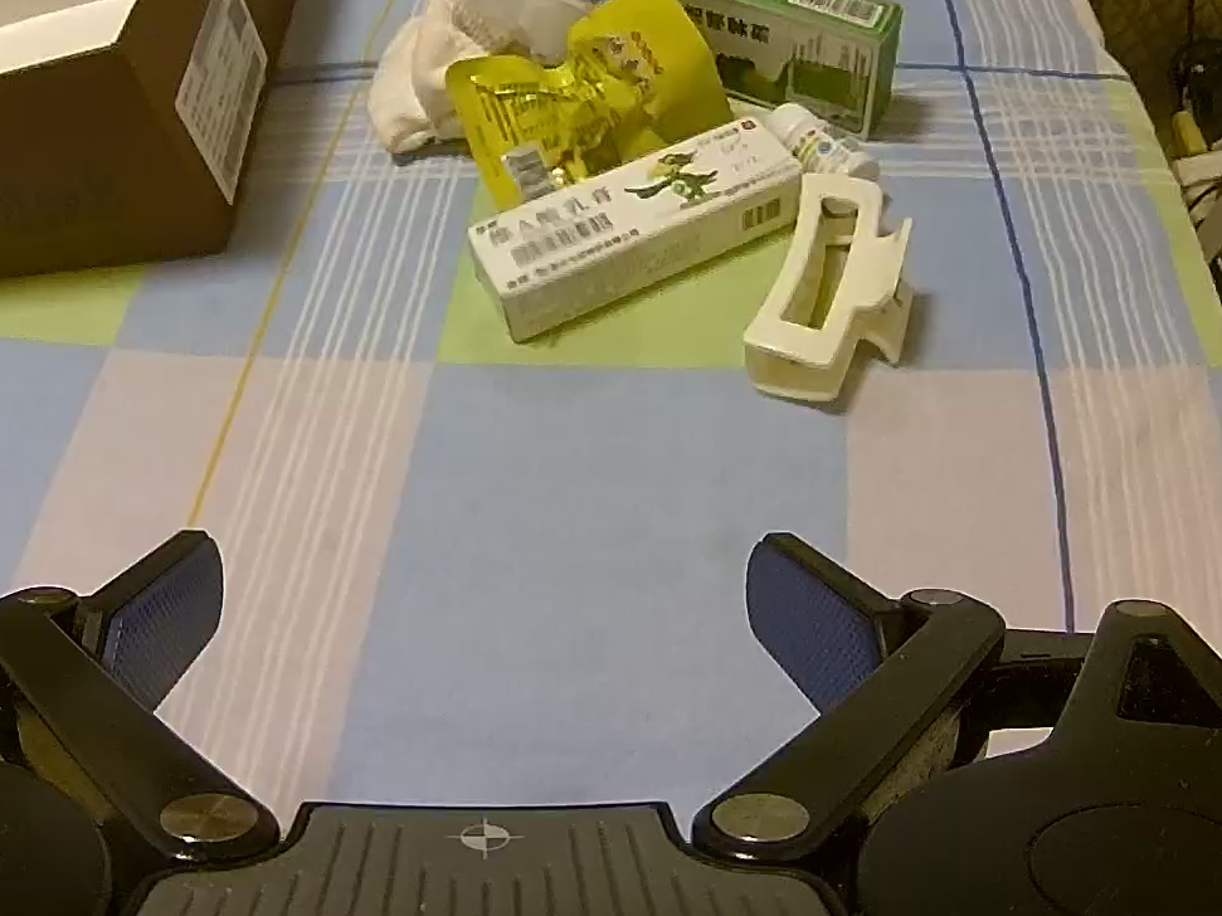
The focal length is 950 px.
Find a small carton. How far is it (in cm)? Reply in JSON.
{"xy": [608, 237], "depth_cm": 33.9}
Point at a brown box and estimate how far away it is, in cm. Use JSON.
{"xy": [20, 77], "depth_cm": 32.6}
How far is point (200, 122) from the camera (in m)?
0.387
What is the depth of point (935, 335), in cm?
31.8
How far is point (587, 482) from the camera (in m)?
0.312
